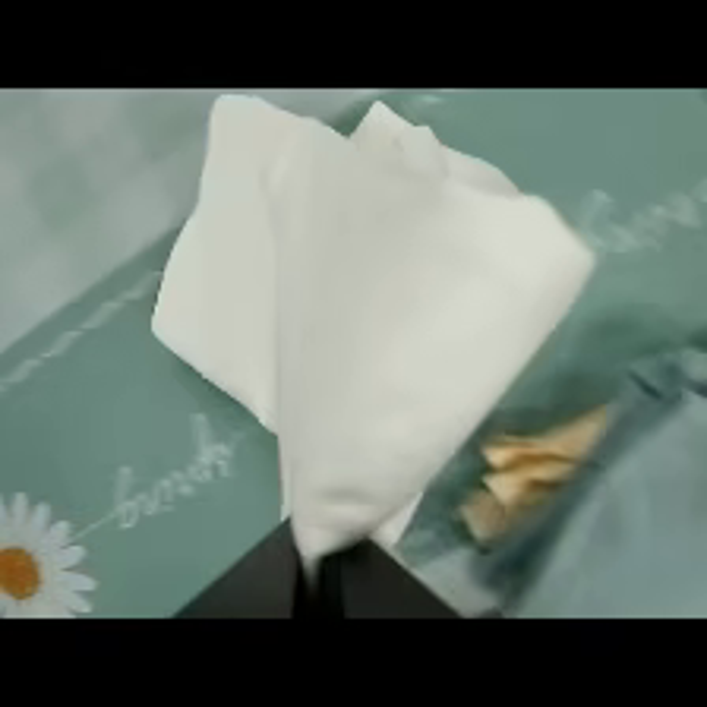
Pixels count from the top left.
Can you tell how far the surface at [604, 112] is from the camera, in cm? 38.0 centimeters
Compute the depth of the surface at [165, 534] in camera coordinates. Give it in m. 0.488 meters
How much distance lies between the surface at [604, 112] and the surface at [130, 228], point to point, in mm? 279 millimeters
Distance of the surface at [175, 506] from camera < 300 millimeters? no
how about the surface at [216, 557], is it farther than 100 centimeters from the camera no
